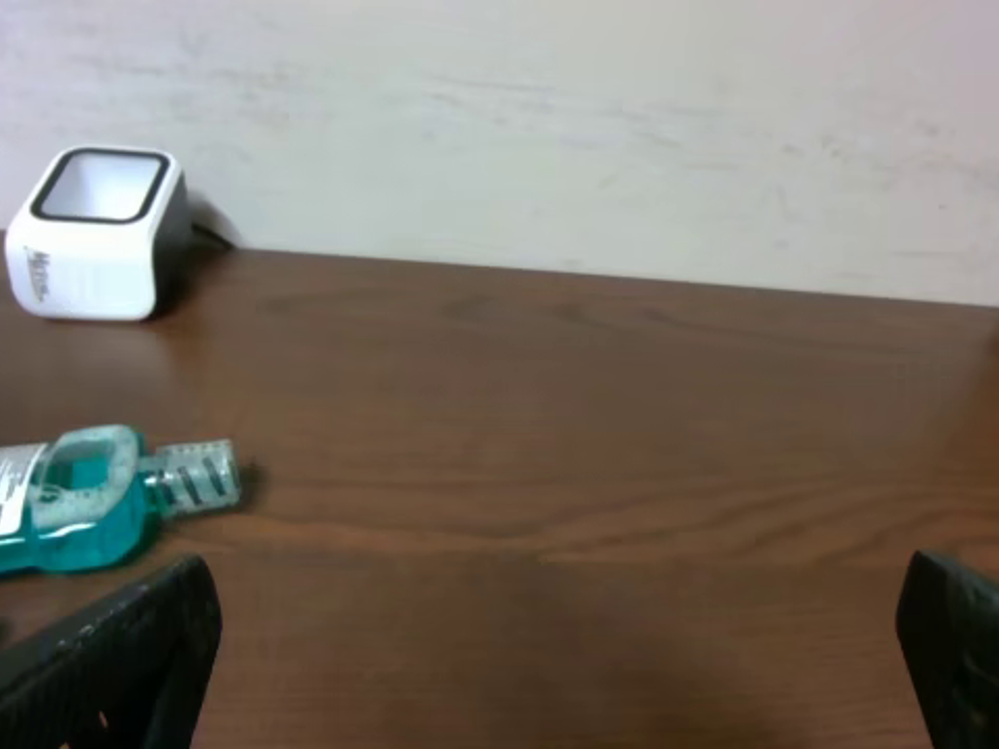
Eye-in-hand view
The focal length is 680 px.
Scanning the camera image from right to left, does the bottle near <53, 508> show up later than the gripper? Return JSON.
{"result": "yes"}
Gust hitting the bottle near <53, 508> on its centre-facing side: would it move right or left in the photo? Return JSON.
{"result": "left"}
